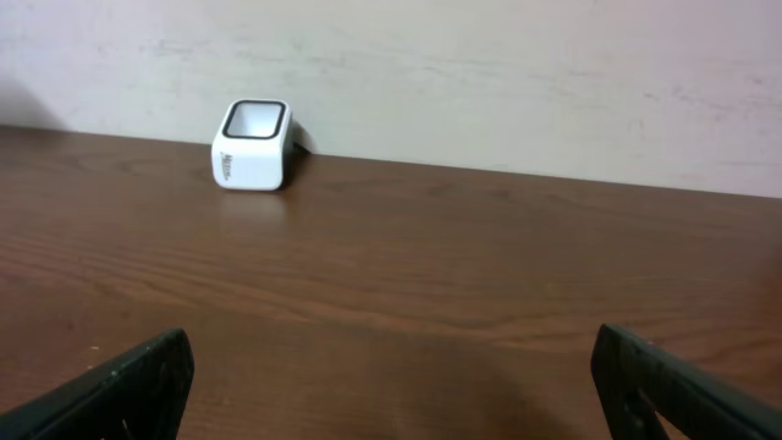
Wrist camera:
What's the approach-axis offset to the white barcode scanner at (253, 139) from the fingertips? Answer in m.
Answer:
0.41 m
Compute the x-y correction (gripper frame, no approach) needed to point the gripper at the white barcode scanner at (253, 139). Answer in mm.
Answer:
left 168 mm / down 43 mm
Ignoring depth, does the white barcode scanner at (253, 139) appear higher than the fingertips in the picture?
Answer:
yes
